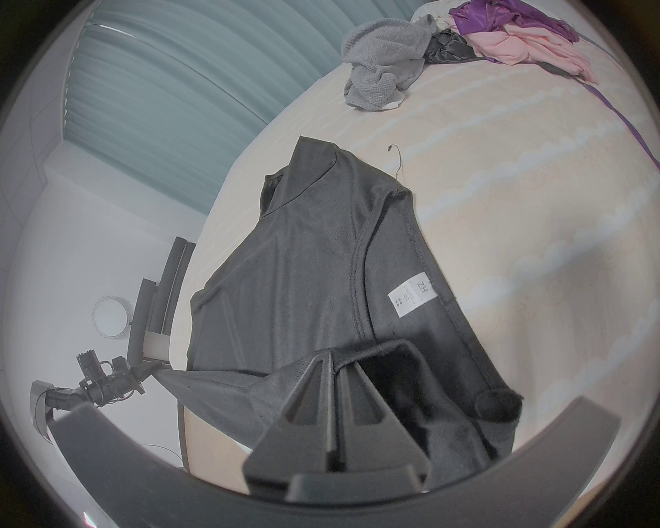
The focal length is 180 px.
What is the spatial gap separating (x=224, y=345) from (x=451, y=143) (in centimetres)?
41.1

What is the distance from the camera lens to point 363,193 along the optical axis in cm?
17.0

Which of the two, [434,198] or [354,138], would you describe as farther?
[354,138]

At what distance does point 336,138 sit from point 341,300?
0.274 meters

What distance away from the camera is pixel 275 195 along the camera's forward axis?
0.297 meters

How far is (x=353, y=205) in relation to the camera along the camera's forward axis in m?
0.176

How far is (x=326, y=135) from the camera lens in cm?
29.6

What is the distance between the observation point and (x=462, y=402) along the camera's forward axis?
2.88 inches

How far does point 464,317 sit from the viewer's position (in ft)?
0.306

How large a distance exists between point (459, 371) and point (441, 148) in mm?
190

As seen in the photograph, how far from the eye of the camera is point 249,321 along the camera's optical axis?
233 mm

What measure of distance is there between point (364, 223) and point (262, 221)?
0.706ft

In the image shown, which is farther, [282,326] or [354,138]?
[354,138]

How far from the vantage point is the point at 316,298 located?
170 millimetres

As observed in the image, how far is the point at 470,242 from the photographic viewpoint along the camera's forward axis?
0.105 metres

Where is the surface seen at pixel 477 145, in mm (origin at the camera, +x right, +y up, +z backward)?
(136, 109, -115)

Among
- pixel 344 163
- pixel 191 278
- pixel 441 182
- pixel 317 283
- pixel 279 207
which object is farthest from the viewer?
pixel 191 278

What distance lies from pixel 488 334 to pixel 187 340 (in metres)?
0.679

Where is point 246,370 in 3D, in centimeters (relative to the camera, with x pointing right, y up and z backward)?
(-11.0, -13.9, -20.1)

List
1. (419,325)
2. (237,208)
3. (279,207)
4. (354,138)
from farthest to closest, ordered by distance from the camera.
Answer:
(237,208)
(279,207)
(354,138)
(419,325)

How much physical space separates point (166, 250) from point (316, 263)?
8.504ft

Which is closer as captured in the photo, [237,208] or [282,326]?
[282,326]

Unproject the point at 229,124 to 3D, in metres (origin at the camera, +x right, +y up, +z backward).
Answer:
(-0.857, 1.192, -1.150)
